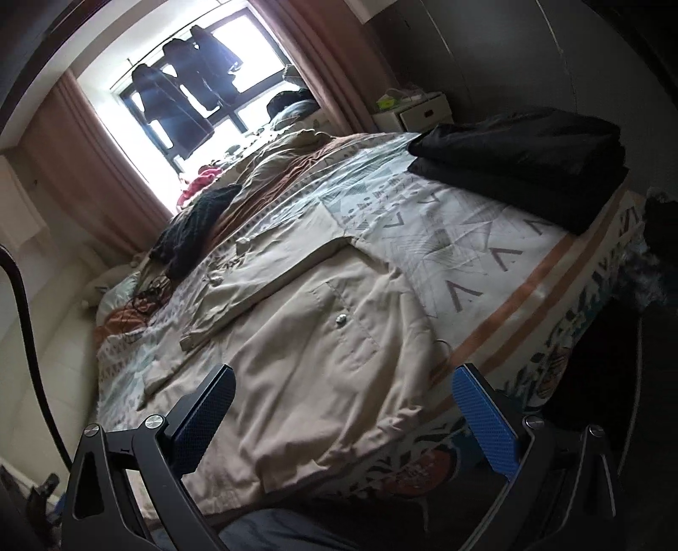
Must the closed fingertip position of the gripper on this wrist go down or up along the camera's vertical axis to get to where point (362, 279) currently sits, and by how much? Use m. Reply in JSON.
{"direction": "up", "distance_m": 0.055}

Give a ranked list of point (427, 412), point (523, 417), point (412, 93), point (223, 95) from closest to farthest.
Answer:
point (523, 417) < point (427, 412) < point (412, 93) < point (223, 95)

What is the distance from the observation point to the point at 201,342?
19.41 inches

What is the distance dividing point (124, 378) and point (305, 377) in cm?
90.3

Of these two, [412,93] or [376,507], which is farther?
[412,93]

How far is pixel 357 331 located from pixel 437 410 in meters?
0.13

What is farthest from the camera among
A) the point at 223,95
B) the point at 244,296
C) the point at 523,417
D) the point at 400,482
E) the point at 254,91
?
the point at 254,91

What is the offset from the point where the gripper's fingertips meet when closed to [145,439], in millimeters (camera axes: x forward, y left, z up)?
(-75, 62, -9)

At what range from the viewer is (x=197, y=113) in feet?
4.93

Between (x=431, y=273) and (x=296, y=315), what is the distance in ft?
0.63

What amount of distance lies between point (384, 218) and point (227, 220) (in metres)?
0.81

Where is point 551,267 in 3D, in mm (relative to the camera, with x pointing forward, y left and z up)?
(229, -241, 29)

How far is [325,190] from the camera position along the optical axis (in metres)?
0.73

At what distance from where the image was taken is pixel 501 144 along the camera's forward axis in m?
0.27

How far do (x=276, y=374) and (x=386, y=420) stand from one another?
0.17 m

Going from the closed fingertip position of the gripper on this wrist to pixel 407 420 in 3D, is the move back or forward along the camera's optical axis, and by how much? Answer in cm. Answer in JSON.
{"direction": "forward", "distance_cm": 6.3}

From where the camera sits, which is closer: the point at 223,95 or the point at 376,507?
the point at 376,507

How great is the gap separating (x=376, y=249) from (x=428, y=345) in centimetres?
18.4

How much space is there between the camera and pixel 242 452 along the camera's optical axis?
25.2 centimetres

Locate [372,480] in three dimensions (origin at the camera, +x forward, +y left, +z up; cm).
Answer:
(26.4, -3.8, -23.6)

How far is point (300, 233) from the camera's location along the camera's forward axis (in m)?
0.60

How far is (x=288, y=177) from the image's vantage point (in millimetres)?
992

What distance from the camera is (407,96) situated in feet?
4.26

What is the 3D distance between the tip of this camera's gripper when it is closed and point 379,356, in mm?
132

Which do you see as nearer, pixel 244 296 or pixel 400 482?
pixel 400 482

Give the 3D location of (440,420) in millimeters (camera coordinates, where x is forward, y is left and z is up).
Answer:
(222, -96, -126)

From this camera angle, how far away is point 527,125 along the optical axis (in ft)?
0.90
